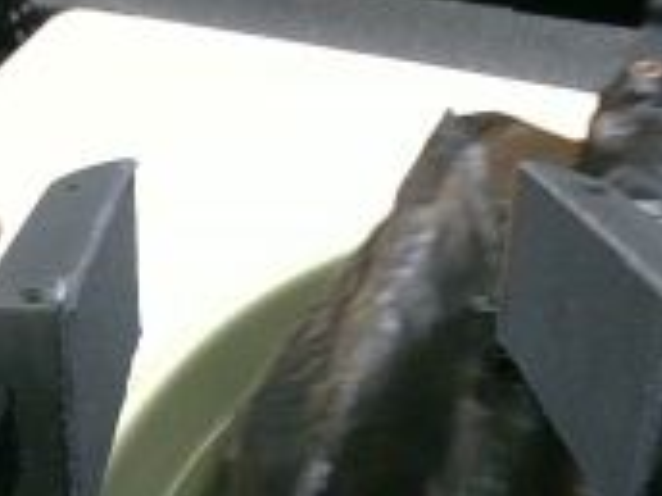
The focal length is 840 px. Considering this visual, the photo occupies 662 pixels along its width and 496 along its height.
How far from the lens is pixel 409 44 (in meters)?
1.662

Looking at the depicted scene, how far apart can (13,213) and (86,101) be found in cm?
11.4

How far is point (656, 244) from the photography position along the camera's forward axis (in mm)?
81

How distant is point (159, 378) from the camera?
19.2cm

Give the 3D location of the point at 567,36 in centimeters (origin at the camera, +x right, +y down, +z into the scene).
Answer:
(46.2, -41.9, 166.2)

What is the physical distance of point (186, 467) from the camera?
20.7cm

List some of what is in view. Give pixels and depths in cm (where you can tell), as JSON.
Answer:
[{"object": "bin", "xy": [205, 417], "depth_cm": 20.9}, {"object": "bag", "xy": [436, 344]}]

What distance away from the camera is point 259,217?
0.498m

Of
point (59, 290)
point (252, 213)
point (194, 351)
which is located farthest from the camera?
point (252, 213)

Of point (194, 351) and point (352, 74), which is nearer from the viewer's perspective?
point (194, 351)

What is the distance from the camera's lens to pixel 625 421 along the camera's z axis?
0.078 metres

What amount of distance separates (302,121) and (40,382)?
0.496 metres

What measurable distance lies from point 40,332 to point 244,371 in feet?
0.482

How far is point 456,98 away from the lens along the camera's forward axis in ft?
1.873

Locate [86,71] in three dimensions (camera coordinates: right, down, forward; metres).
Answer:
(-0.183, -0.132, 0.603)

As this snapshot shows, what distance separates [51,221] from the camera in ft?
0.284

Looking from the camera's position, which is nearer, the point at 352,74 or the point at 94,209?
the point at 94,209

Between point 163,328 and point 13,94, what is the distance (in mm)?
253
